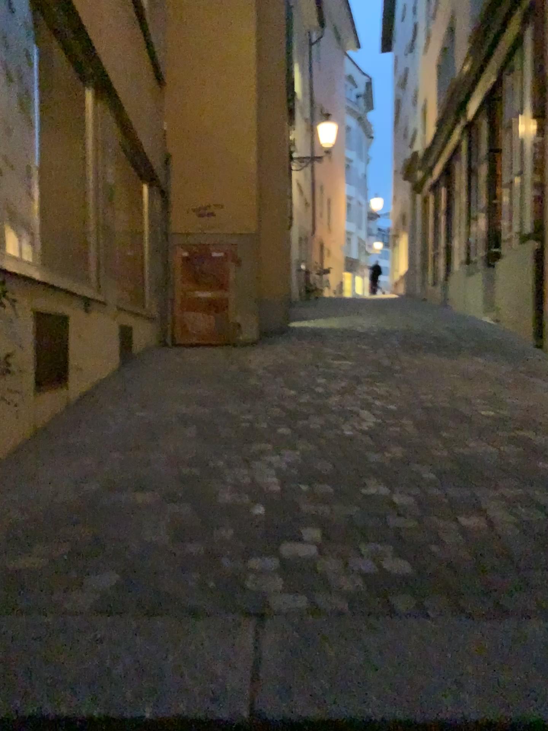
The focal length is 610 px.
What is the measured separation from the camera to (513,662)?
1259mm

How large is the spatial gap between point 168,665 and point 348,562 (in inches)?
25.8

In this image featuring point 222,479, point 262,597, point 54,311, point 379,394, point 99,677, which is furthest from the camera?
point 379,394

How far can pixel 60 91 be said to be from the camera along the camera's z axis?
4164 millimetres

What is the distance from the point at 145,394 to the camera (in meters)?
4.21

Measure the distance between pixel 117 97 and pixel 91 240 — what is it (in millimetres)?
1081

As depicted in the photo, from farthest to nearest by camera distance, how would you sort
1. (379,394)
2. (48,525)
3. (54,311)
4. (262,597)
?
1. (379,394)
2. (54,311)
3. (48,525)
4. (262,597)

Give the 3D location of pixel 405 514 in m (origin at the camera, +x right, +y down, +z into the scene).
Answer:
(0.46, 0.54, 2.13)

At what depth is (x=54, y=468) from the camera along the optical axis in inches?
103

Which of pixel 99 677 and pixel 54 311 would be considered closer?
pixel 99 677

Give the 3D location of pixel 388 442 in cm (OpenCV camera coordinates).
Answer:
(58, 43, 306)

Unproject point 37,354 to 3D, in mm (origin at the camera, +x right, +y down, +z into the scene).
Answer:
(-1137, -16, 2947)

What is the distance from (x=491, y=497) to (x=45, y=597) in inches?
62.2

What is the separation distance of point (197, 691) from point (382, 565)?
2.38ft

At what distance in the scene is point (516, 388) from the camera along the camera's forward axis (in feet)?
15.1

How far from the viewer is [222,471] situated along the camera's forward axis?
261 cm

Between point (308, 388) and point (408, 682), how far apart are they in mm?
3390

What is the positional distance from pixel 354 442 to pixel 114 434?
1.24m

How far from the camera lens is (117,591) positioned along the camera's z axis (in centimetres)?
159

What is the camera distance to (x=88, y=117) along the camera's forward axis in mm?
4637

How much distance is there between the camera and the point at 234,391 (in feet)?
14.5

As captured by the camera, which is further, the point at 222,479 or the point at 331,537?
the point at 222,479

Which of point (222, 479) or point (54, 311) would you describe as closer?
point (222, 479)
